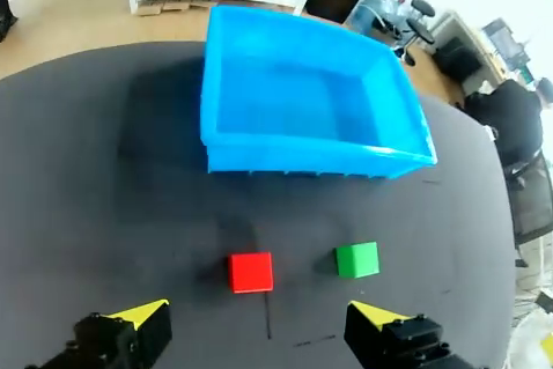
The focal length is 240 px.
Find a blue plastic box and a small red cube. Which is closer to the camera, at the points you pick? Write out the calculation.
Blue plastic box: at (307, 95), depth ≈ 25.3 cm
Small red cube: at (250, 268), depth ≈ 18.1 cm
Depths: 18.1 < 25.3
Answer: small red cube
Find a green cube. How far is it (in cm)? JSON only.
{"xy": [358, 259], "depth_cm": 19.9}
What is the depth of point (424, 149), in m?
0.205
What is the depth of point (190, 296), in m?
0.191
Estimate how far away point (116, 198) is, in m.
0.192
